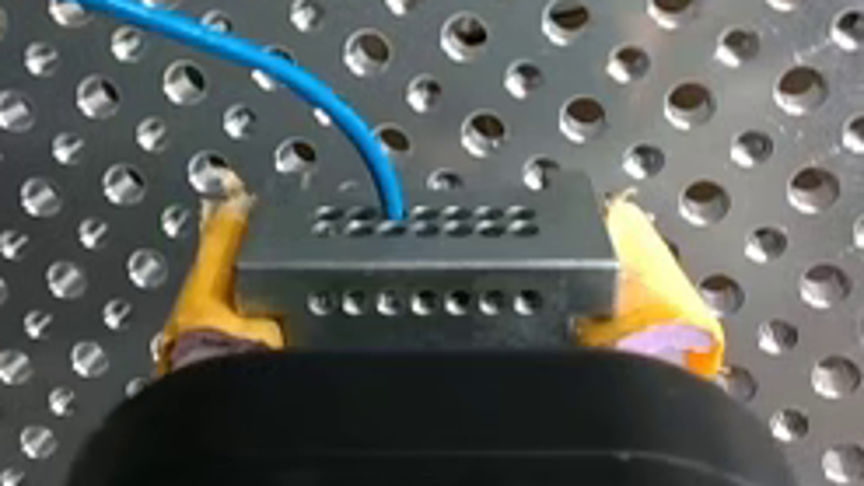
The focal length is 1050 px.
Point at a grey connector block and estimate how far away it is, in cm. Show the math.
Position in the image: (425, 281)
Edge pixels: (239, 285), (612, 254)
Size in the image = √((612 - 239)² + (285 - 254)²) = 374 px
Actual size ≈ 3.9 cm
Depth = focal length × actual size / size in the image = 1050 × 3.9 / 374 = 10.9 cm
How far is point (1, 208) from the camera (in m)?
0.236
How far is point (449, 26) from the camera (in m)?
0.207
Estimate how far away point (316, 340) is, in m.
0.114
